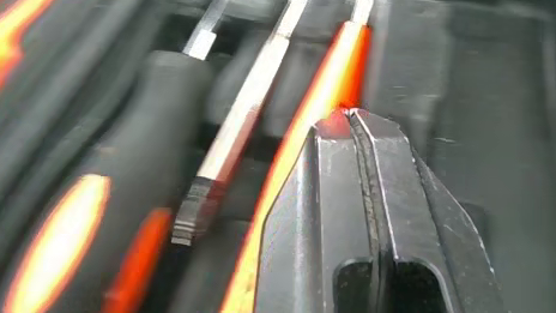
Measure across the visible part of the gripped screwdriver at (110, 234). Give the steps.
Physical span: about 2.3 cm
Opposite edges: (54, 204), (156, 260)
Apparent span = sqrt((156 - 54)^2 + (260 - 204)^2) = 116 px
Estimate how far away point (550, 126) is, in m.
0.117
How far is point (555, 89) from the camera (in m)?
0.121
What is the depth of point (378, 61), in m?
0.117
